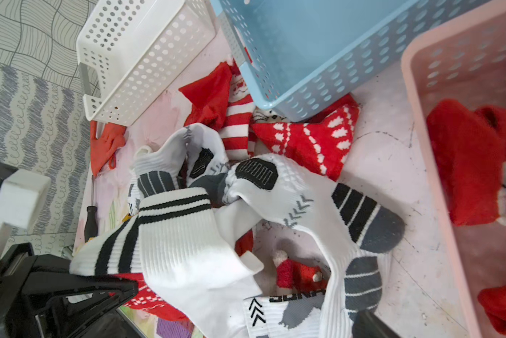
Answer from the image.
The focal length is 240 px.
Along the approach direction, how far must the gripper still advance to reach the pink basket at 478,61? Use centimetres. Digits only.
15.8
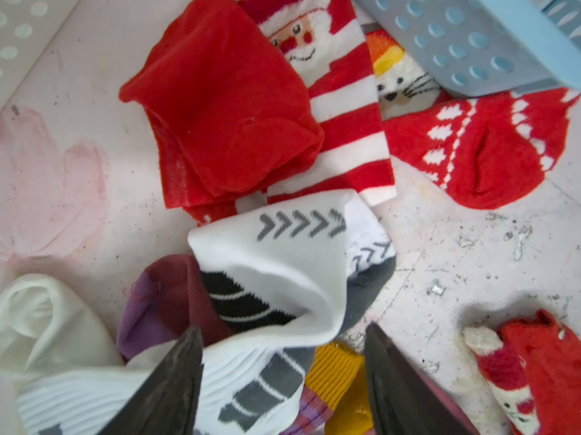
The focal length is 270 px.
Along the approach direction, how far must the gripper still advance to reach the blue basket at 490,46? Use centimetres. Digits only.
6.6
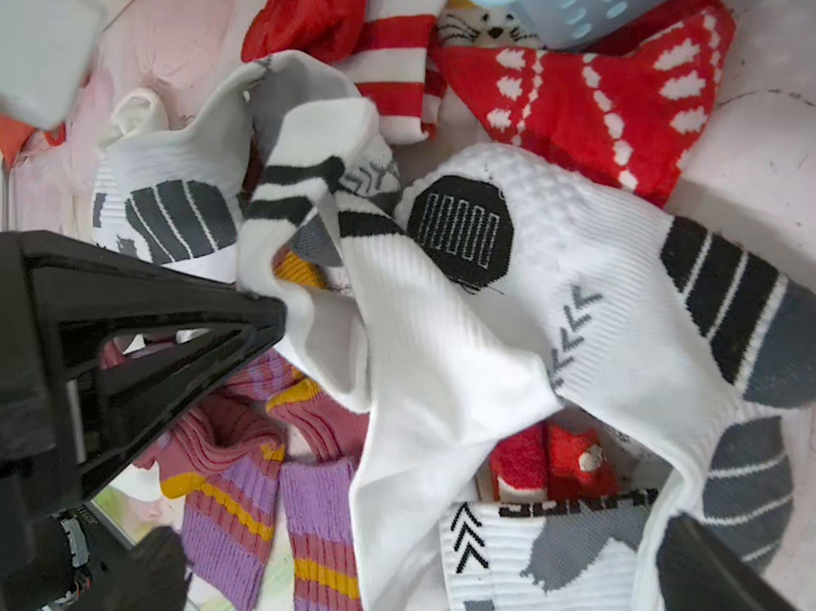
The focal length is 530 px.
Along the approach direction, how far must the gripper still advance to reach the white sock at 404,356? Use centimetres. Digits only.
11.3
